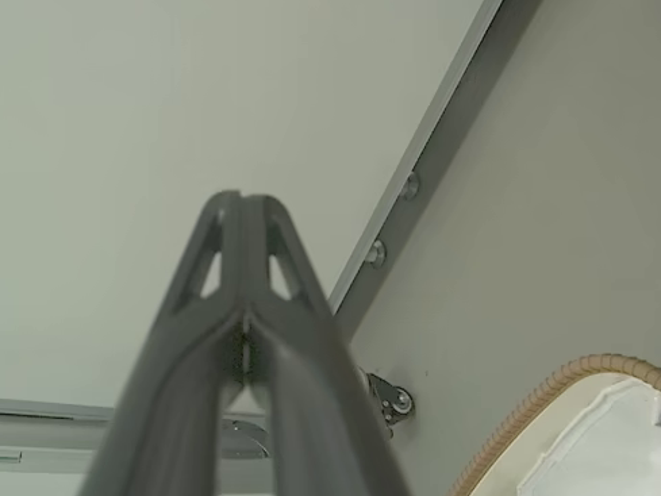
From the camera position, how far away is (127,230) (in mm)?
735

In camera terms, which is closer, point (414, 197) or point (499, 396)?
point (499, 396)

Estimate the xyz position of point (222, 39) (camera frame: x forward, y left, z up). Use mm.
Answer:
(624, 104, 203)

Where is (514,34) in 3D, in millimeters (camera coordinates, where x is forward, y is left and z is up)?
(759, -206, 241)

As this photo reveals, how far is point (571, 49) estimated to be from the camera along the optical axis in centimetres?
68.1

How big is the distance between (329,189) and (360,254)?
4.58 inches

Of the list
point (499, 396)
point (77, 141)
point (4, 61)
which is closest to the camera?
point (4, 61)

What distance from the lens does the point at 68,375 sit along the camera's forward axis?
0.848 meters

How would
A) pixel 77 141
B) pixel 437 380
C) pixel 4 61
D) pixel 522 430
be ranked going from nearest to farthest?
1. pixel 522 430
2. pixel 4 61
3. pixel 77 141
4. pixel 437 380

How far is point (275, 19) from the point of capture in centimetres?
62.7

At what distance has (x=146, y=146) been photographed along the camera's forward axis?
2.209 feet

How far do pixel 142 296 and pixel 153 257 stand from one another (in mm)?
61

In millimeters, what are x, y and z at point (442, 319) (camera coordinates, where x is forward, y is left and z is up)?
(813, -126, -80)

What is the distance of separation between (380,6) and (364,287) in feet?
1.421

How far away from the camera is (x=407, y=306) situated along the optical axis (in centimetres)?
87.5

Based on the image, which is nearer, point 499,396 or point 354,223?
point 499,396

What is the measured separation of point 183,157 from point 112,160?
7.5 centimetres

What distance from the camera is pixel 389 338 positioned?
899 millimetres

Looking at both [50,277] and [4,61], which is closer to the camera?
[4,61]

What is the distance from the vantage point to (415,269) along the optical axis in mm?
868

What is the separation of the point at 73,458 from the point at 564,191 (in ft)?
2.038

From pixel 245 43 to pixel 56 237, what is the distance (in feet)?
0.999

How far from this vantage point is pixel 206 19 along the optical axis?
1.988 feet
